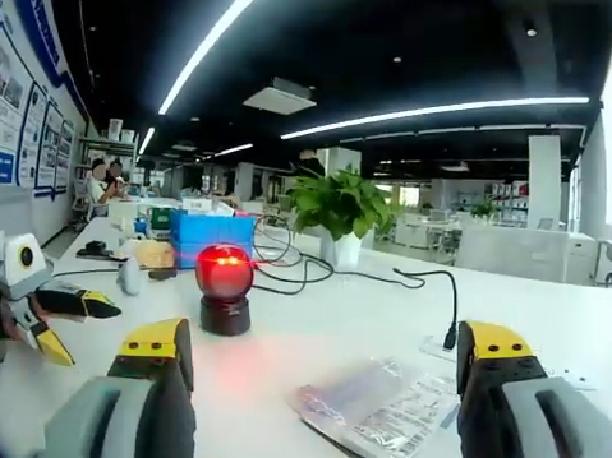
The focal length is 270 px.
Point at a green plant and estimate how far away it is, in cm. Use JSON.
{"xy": [343, 203], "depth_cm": 80.6}
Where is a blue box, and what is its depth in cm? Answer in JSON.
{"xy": [196, 232], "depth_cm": 62.2}
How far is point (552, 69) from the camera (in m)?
2.183
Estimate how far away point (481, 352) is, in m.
0.068
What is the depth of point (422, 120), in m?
4.392
